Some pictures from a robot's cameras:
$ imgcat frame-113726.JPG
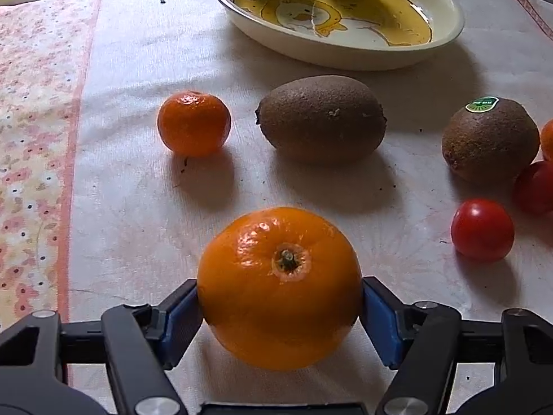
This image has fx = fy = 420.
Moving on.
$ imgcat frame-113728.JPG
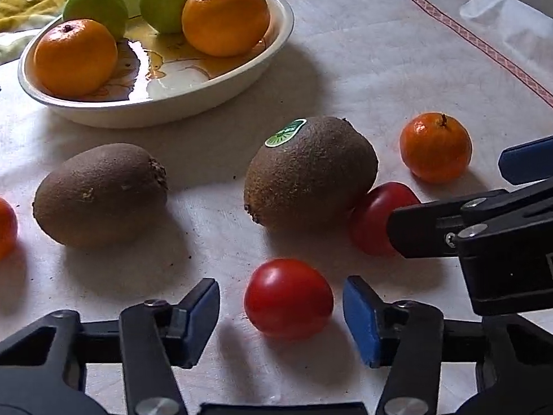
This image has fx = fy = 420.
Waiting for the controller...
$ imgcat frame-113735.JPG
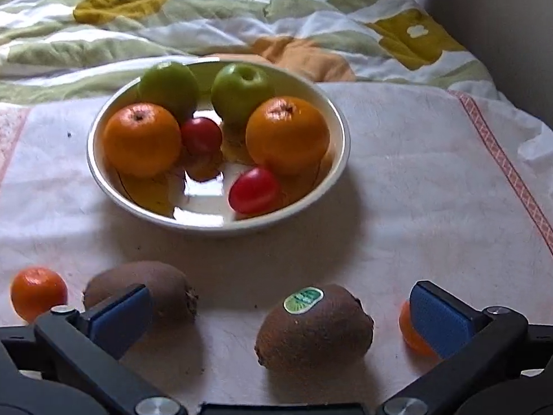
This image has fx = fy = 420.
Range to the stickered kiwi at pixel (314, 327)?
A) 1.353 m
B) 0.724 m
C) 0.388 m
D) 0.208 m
D
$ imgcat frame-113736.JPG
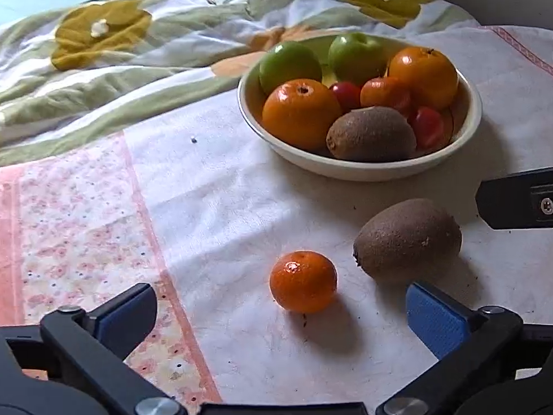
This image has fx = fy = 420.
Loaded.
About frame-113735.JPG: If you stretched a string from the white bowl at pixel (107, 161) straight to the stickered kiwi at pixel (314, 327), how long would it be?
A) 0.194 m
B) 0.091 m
A
